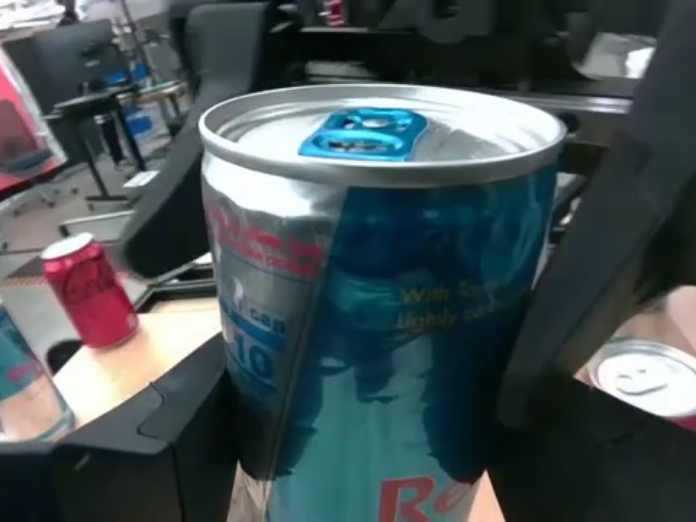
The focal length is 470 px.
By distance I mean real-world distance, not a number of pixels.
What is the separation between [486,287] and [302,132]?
3.8 cm

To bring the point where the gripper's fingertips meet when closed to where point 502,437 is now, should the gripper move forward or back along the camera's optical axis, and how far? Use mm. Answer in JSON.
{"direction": "back", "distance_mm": 26}

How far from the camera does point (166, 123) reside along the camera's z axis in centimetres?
452.9

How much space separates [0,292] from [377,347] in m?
3.782

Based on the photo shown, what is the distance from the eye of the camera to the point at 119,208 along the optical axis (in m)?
4.074

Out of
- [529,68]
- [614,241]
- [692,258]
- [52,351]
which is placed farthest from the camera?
[52,351]

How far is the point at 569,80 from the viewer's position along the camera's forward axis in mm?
127

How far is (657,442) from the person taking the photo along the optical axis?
0.060 meters

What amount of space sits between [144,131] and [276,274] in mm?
5264

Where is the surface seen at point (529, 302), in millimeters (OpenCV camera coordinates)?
(27, 6, 73)

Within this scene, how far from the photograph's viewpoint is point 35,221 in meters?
4.191

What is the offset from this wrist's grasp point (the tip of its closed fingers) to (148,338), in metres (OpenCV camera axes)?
(-0.235, 0.071, 0.420)

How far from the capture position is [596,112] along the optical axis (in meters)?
0.111

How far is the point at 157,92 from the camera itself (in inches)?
167.95

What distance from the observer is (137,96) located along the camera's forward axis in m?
4.069

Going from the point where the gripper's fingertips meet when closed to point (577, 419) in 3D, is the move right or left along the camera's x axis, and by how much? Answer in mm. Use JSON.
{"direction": "right", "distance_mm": 30}

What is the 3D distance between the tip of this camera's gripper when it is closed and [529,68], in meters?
0.083

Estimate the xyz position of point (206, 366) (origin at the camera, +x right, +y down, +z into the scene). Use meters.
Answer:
(-0.025, 0.018, 0.080)

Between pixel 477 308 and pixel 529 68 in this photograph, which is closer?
pixel 477 308

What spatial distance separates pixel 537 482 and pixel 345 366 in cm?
3.8

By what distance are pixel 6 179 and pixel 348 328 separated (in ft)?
18.405

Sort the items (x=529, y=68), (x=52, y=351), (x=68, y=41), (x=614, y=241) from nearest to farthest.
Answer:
(x=614, y=241)
(x=529, y=68)
(x=52, y=351)
(x=68, y=41)

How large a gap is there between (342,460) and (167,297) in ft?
2.191

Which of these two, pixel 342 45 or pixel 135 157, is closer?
pixel 342 45

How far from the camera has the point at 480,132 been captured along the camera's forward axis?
2.99 inches

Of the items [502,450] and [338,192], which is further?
[502,450]

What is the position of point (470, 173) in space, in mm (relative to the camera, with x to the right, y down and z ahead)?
(14, -10, 55)
